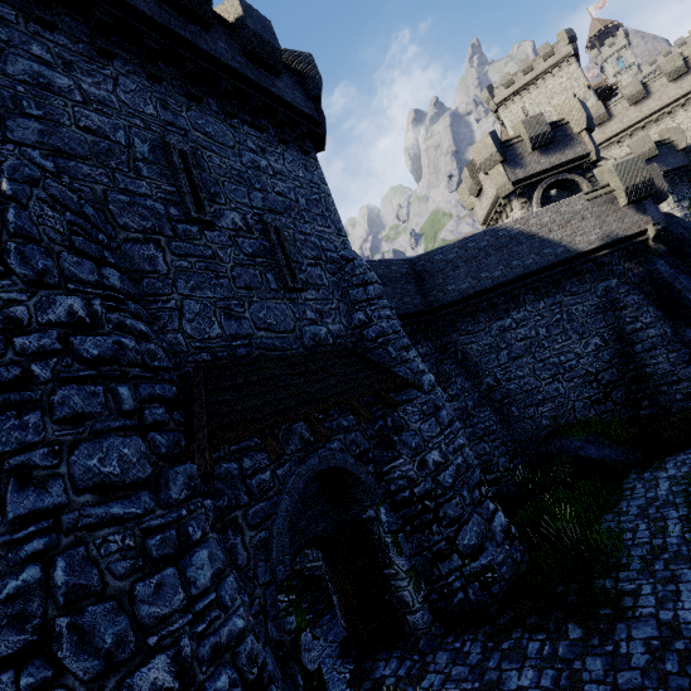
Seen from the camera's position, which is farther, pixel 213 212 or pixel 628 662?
pixel 213 212

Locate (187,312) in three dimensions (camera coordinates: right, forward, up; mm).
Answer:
(-2783, 7207, 609)

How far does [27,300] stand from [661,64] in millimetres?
47163

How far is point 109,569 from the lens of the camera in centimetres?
419

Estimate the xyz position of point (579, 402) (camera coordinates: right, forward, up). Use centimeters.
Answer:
(1000, 1703, -241)

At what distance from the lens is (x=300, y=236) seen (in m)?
10.8

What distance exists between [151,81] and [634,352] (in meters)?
19.2

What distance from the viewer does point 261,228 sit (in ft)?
31.7

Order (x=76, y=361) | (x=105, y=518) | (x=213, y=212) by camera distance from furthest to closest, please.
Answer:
(x=213, y=212)
(x=76, y=361)
(x=105, y=518)

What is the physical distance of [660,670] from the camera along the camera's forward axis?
19.3 feet

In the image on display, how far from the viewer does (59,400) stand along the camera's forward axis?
4.63 m

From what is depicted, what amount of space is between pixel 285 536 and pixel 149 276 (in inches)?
195

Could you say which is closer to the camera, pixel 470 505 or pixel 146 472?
pixel 146 472

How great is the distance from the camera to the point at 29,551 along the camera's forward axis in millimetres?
3888

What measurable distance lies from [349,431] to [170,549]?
507cm

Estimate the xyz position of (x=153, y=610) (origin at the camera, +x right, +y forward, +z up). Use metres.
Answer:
(-1.93, 4.27, -2.66)

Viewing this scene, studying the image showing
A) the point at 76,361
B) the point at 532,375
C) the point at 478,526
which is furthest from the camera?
the point at 532,375

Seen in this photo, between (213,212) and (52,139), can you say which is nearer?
(52,139)

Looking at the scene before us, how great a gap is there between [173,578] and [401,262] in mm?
15045

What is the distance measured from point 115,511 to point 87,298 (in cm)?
277

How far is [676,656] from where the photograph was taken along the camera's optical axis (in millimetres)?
6014

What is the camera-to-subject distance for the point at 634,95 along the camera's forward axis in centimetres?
3345

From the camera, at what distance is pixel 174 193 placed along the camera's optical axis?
26.1ft
